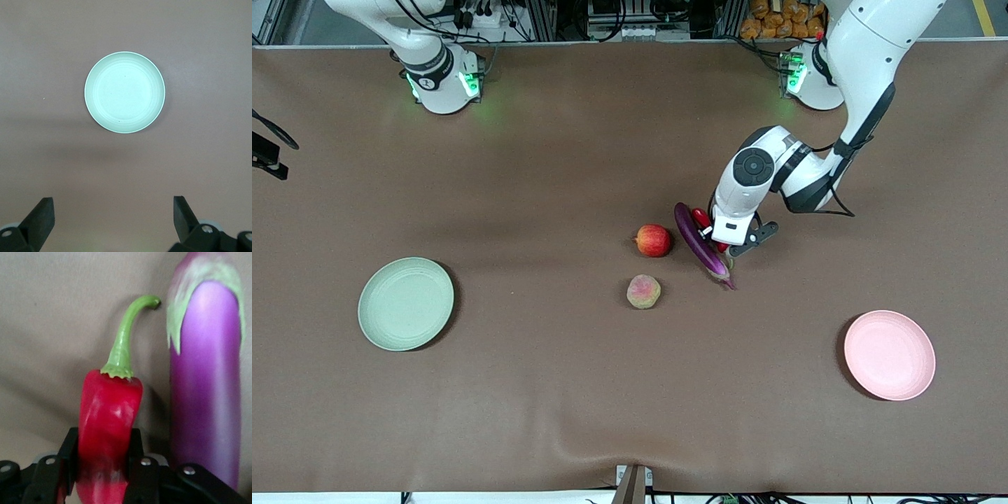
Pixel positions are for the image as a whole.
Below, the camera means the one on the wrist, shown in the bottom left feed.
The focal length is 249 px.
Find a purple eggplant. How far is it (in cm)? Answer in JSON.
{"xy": [206, 388], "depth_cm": 11.7}
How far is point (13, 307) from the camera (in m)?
0.149
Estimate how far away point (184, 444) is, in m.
0.127
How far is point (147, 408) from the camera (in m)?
0.159
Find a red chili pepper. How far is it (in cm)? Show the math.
Position in the image: (109, 407)
Edges: (81, 396), (139, 405)
Apparent span = sqrt((139 - 81)**2 + (405 - 396)**2) = 59 px
Real span ~ 3.0 cm
Depth = focal length * real span / apparent span = 249 * 3.0 / 59 = 12.7 cm
